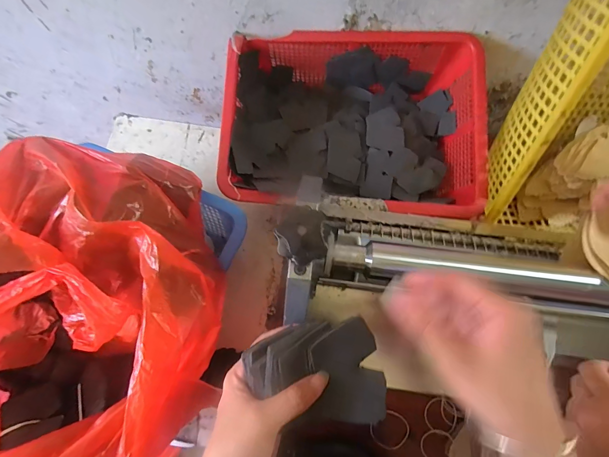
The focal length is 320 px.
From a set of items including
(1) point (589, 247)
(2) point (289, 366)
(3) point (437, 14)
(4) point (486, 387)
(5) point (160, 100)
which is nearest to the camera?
(4) point (486, 387)

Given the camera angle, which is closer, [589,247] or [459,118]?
[589,247]

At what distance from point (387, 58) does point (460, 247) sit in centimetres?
34.7

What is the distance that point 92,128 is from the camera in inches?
34.26

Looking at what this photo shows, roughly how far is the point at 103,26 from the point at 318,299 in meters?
0.564

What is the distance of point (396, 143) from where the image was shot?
525mm

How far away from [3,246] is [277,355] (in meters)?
0.286

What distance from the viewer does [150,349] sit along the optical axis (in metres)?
0.287

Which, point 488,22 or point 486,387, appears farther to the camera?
point 488,22

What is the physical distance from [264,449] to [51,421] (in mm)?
281

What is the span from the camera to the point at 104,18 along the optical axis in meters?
0.509

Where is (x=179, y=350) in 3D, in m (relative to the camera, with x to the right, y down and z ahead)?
(-0.121, 0.119, 0.312)

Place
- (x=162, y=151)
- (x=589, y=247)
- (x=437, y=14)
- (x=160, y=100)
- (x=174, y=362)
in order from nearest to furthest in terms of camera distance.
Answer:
(x=174, y=362) → (x=589, y=247) → (x=437, y=14) → (x=162, y=151) → (x=160, y=100)

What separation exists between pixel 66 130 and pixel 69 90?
0.223m

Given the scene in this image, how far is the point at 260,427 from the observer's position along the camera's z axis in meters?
0.230

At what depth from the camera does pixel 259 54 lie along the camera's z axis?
0.550 m

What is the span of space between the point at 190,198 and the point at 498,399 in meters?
0.366

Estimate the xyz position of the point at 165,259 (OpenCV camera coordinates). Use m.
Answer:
(-0.131, 0.029, 0.300)

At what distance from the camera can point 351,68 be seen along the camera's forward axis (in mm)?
564

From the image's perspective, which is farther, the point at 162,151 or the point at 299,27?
the point at 162,151

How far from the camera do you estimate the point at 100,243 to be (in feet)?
1.047

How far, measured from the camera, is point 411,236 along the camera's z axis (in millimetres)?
408

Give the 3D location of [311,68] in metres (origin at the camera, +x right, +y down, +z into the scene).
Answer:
(0.012, -0.289, 0.579)
